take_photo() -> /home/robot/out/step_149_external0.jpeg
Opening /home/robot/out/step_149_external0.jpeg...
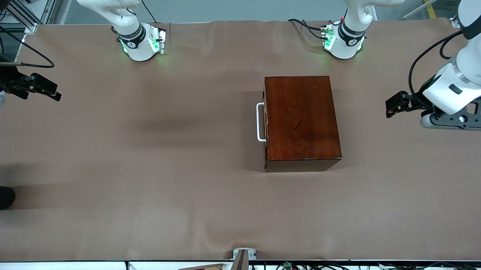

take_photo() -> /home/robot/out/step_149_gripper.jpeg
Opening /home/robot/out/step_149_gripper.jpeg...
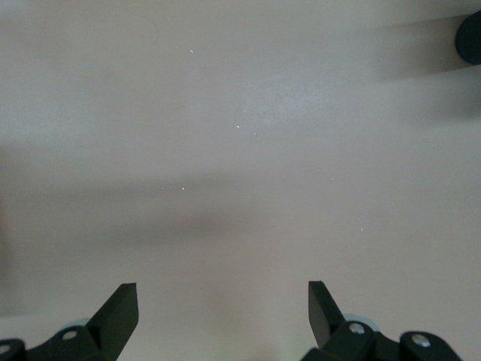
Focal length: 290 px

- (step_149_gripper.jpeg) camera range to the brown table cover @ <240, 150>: 59.8 centimeters
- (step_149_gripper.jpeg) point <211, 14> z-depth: 55.6 centimeters
